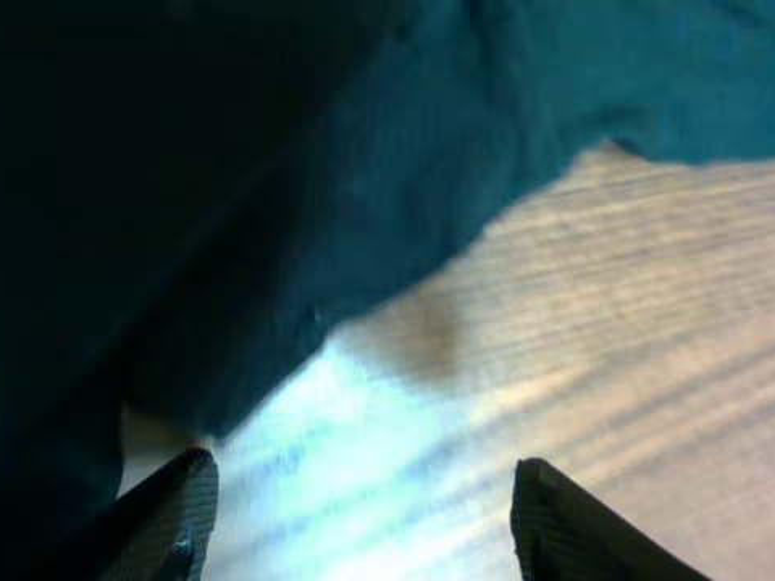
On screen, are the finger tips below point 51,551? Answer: No.
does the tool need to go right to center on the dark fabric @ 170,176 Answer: no
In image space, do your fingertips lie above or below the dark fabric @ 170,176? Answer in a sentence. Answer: The fingertips appear below the dark fabric @ 170,176 in the camera image.
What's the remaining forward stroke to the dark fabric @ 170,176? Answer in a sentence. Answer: To be level with the dark fabric @ 170,176, the gripper must still advance 0.4in.
